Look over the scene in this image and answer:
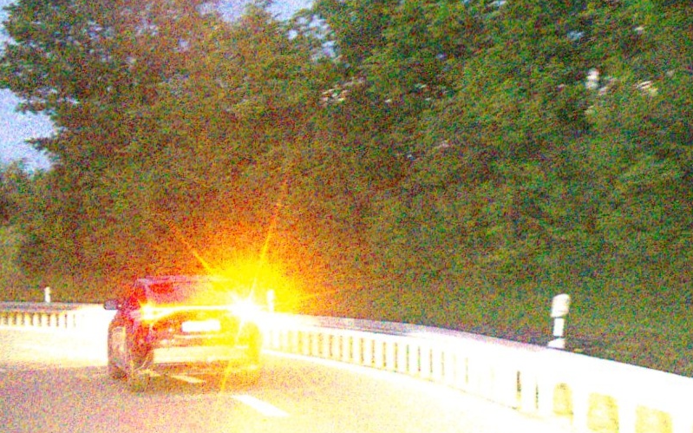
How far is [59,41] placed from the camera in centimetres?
5244

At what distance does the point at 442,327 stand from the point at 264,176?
1716 cm

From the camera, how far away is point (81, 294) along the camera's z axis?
47.5 meters

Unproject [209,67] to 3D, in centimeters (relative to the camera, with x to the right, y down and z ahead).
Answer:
(-406, -423, 4269)

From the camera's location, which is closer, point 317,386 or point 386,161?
point 317,386

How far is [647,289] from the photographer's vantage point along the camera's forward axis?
852 inches

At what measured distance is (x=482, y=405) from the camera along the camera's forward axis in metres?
16.8

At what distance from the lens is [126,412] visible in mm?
17791

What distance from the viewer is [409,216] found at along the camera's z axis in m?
33.3

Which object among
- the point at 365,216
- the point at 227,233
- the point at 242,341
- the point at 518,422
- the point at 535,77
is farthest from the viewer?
the point at 227,233

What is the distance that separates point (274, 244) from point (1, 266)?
28.4m

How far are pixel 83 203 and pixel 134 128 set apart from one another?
3.02 m

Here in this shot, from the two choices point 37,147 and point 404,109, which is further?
point 37,147

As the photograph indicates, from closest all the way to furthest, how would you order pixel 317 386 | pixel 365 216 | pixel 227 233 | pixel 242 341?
pixel 242 341, pixel 317 386, pixel 365 216, pixel 227 233

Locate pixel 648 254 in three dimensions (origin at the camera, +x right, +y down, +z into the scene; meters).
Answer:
(4.68, 0.56, 21.43)

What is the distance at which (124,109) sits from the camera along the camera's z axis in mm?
49749

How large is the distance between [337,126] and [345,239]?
2769mm

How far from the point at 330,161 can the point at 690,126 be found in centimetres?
1760

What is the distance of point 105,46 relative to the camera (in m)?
48.9

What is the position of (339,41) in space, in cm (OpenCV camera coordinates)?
(-16, -404, 3431)

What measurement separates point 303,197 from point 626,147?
17.3m

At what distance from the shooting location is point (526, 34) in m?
27.0
